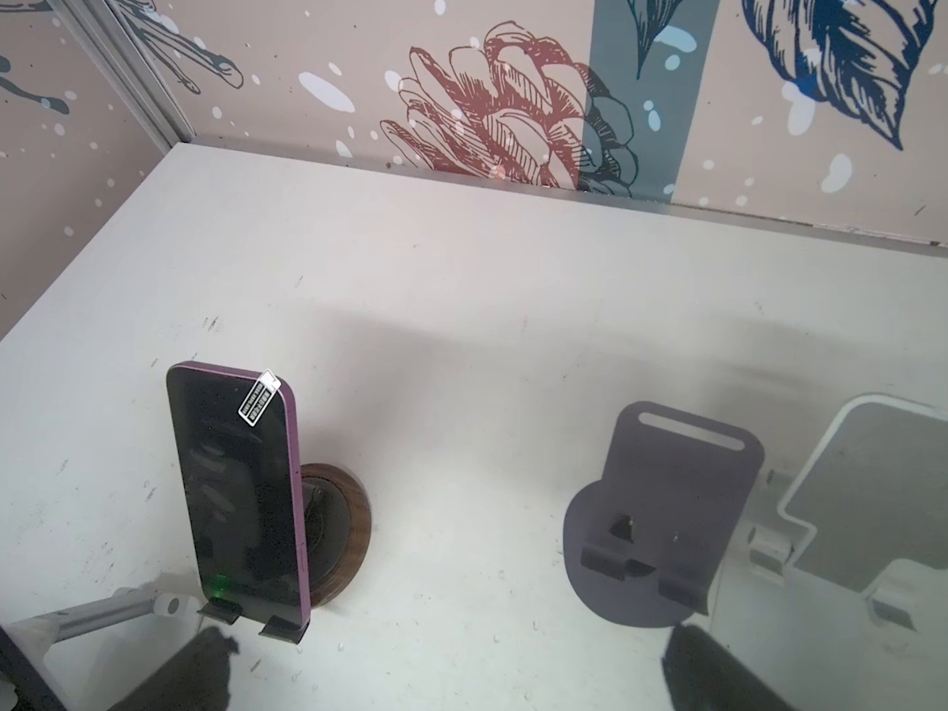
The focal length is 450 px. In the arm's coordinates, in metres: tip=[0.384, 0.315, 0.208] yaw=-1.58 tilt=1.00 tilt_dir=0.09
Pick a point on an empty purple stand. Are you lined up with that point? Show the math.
Empty purple stand: at (664, 511)
Going straight down, the gripper lands at: (504, 667)
Gap right in the image ≈ 0.082 m
Gap up in the image ≈ 0.059 m
Image right, in the arm's axes = (cos(yaw), sin(yaw)) = (cos(-1.58), sin(-1.58)) = (-0.009, -1.000)
Image up, in the arm's axes = (-sin(yaw), cos(yaw)) = (1.000, -0.009)
Move = gap right × image right + gap up × image up = 0.082 × (-0.009, -1.000) + 0.059 × (1.000, -0.009) = (0.058, -0.083) m
Goal = tip + move = (0.384, 0.315) + (0.058, -0.083) = (0.442, 0.232) m
Length of the move = √(0.058² + (-0.083)²) = 0.101 m
Lined up (within 0.02 m)? 0.101 ≥ 0.02, so no
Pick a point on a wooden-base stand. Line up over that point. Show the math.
Wooden-base stand: at (340, 532)
Going straight down, the gripper lands at: (504, 667)
Gap right in the image ≈ -0.106 m
Gap up in the image ≈ 0.073 m
Image right, in the arm's axes = (cos(yaw), sin(yaw)) = (cos(-1.58), sin(-1.58)) = (-0.009, -1.000)
Image up, in the arm's axes = (-sin(yaw), cos(yaw)) = (1.000, -0.009)
Move = gap right × image right + gap up × image up = -0.106 × (-0.009, -1.000) + 0.073 × (1.000, -0.009) = (0.074, 0.105) m
Goal = tip + move = (0.384, 0.315) + (0.074, 0.105) = (0.458, 0.420) m
Length of the move = √(0.074² + 0.105²) = 0.128 m
Already lined up (within 0.02 m)? 0.128 ≥ 0.02, so no
